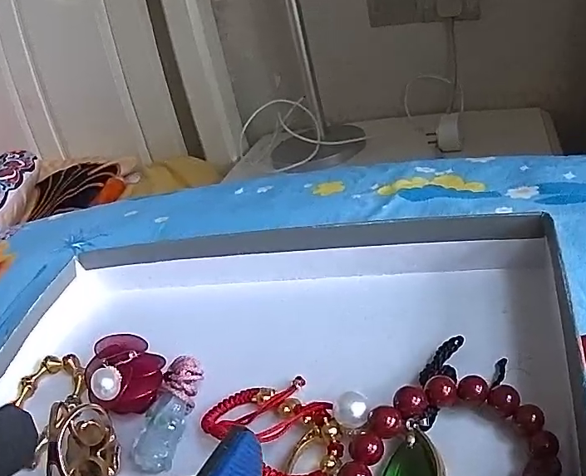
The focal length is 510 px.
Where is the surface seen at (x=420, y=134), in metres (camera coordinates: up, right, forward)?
(0.164, 0.191, 0.771)

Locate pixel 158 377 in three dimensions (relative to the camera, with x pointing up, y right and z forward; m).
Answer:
(-0.061, -0.065, 0.227)

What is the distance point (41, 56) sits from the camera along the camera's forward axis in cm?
95.9

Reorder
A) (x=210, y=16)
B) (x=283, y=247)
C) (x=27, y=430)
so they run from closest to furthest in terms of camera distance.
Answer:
(x=27, y=430), (x=283, y=247), (x=210, y=16)

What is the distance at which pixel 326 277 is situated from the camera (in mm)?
272

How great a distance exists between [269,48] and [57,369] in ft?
2.37

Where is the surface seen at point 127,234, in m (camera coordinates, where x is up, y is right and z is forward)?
(0.005, -0.130, 0.386)

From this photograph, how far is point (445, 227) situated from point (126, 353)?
167 millimetres

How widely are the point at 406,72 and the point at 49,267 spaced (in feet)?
2.12

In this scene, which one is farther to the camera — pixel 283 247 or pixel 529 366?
pixel 283 247

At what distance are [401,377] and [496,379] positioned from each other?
1.58 inches

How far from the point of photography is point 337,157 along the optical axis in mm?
760

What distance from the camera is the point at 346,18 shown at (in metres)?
0.80

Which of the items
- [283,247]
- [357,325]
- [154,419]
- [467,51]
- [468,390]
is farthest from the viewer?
[467,51]

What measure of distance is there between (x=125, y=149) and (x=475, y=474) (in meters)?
1.00

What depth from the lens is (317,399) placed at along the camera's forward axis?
20.7 cm

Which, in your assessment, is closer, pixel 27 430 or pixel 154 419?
pixel 27 430

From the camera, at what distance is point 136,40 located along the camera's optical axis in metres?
0.89

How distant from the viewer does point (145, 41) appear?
88.4cm

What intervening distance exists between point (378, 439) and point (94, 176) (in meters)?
0.86

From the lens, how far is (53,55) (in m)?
0.95

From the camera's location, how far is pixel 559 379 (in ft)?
0.54

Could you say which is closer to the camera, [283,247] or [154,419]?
[154,419]
